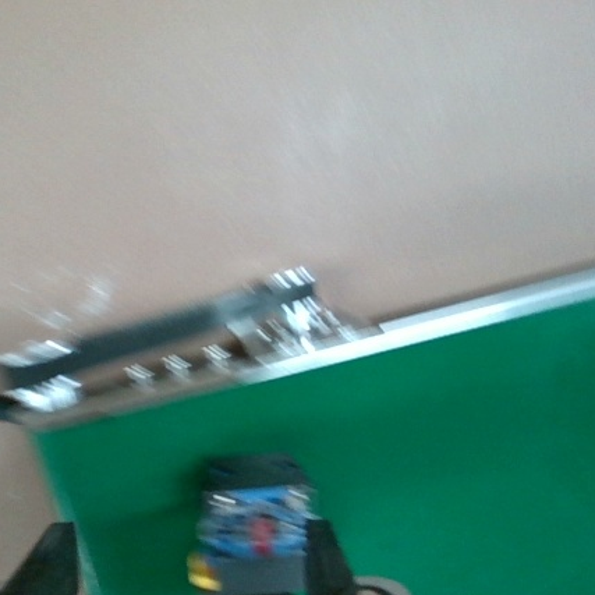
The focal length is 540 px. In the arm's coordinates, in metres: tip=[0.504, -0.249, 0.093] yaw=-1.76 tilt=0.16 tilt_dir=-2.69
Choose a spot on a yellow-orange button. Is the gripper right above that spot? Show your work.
Yellow-orange button: pixel (204, 574)
Going straight down, the gripper lands at: (188, 487)
Gap right in the image ≈ 0.004 m
Gap up in the image ≈ -0.020 m
Image right, in the arm's axes = (cos(yaw), sin(yaw)) = (cos(-1.76), sin(-1.76)) = (-0.188, -0.982)
Image up, in the arm's axes = (-sin(yaw), cos(yaw)) = (0.982, -0.188)
Move = gap right × image right + gap up × image up = 0.004 × (-0.188, -0.982) + (-0.020) × (0.982, -0.188) = (-0.020, 0.000) m
Target = tip + move = (0.504, -0.249) + (-0.020, 0.000) = (0.484, -0.249) m
Distance to move = √((-0.020)² + 0.000²) = 0.02000 m
Lined up (within 0.02 m)? 0.02000 ≥ 0.02, so no
